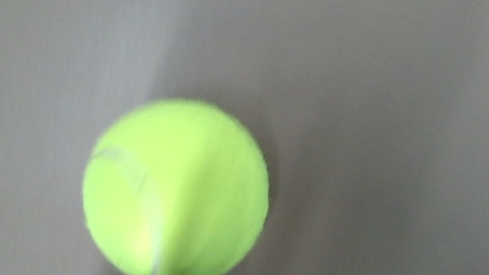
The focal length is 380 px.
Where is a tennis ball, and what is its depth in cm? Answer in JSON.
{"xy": [176, 178], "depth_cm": 12.4}
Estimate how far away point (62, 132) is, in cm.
17.5
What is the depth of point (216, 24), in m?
0.17
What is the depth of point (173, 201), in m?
0.12
